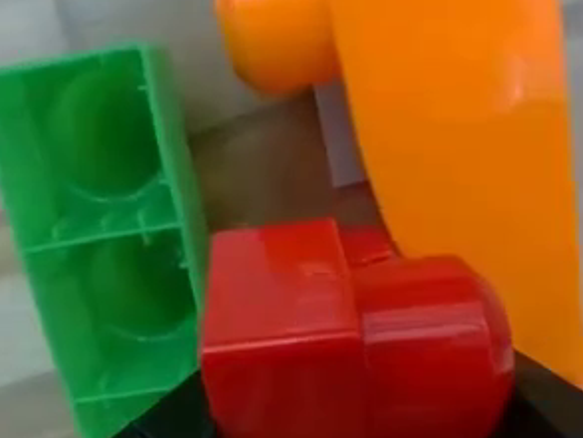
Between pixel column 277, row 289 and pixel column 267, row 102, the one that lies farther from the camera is pixel column 267, row 102.
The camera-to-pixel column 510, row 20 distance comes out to 4 inches.
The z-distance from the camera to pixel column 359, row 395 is 3 inches.
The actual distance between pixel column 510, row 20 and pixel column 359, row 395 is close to 3 inches.
